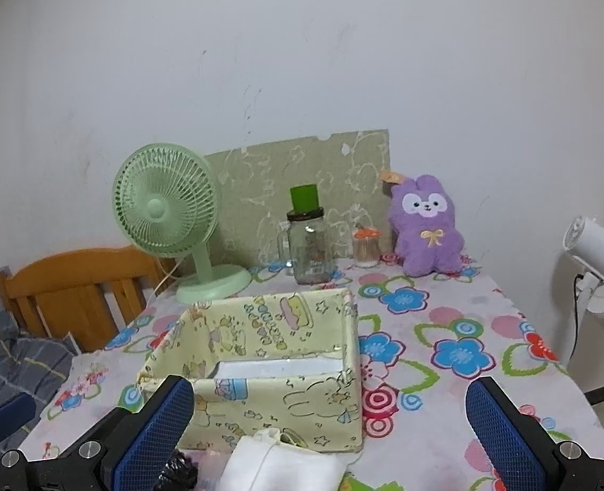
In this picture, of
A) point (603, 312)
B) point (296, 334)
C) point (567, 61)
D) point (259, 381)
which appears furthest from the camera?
point (567, 61)

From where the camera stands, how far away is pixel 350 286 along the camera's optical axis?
23.45 inches

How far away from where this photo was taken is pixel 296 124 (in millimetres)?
687

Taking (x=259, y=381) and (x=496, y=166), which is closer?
(x=259, y=381)

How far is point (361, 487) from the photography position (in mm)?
192

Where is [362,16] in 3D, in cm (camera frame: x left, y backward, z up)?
(-11.9, -59.0, 51.5)

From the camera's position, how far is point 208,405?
0.24 meters

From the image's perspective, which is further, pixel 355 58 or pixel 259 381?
pixel 355 58

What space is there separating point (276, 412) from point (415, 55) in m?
0.71

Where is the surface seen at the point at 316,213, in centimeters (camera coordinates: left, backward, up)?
(-2.6, -60.2, 5.8)

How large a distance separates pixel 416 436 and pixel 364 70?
67.5 cm

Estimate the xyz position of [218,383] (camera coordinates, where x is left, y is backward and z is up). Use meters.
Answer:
(0.066, -0.233, -0.105)

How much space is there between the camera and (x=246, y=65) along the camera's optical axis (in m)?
0.66

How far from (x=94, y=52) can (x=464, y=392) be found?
1101mm

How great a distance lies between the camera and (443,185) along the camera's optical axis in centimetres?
67.9

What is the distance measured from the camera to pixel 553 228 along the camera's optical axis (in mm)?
657

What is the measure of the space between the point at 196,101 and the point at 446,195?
595 mm

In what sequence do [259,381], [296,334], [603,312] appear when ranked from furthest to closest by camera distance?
[603,312] → [296,334] → [259,381]

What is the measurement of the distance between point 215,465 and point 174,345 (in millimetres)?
132

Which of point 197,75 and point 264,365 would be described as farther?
point 197,75

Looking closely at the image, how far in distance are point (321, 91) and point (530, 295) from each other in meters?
0.73

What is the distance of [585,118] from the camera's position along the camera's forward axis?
56.0 centimetres

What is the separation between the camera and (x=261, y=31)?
0.63 meters
